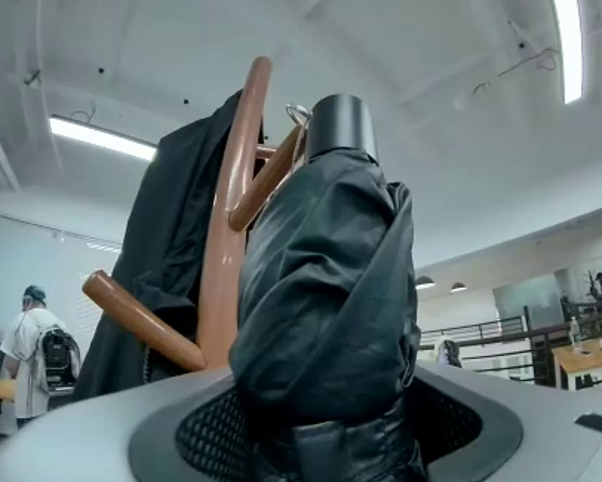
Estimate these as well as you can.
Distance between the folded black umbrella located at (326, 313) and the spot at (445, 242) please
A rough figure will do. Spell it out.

three hundred sixty-one centimetres

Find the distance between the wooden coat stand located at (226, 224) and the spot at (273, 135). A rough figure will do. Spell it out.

three hundred fourteen centimetres

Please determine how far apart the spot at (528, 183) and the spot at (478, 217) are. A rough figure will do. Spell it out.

eighty-six centimetres

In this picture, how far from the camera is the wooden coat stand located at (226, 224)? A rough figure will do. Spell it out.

twenty centimetres

